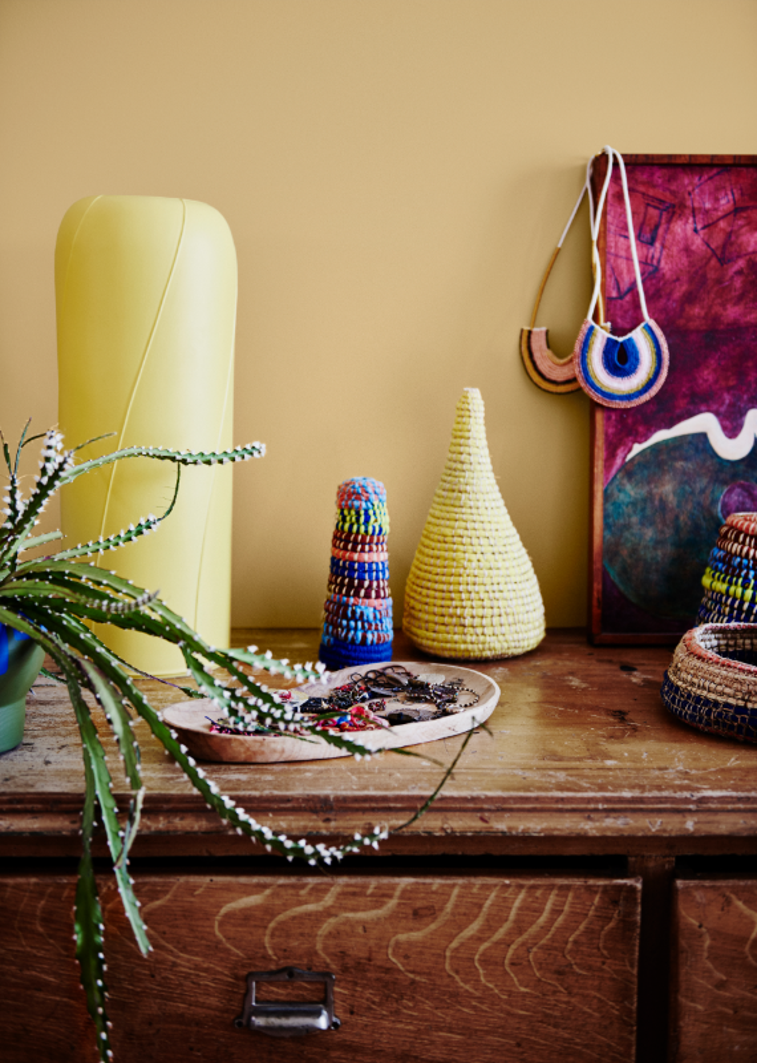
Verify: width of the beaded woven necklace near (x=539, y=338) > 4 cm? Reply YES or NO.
YES
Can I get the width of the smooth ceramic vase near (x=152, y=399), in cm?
15.7
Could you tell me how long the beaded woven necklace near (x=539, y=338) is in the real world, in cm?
25.6
